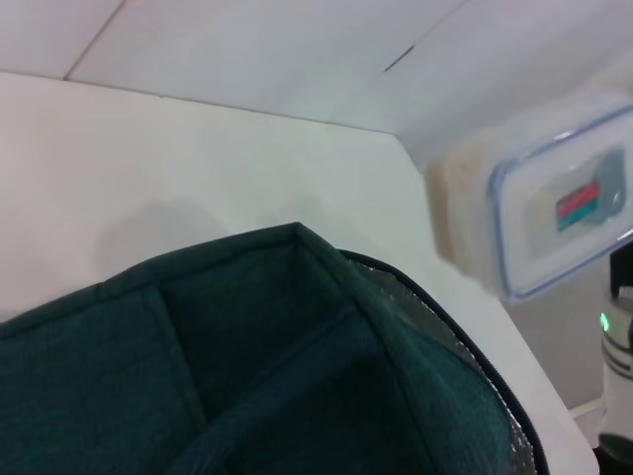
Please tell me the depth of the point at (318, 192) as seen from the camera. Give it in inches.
27.0 inches

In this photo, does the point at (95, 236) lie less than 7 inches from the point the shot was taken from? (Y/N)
N

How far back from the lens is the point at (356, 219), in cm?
72.0 centimeters

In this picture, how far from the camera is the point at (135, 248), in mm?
436 millimeters

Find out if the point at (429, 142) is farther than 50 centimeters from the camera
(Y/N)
Y

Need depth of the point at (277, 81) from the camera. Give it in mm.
630 millimeters

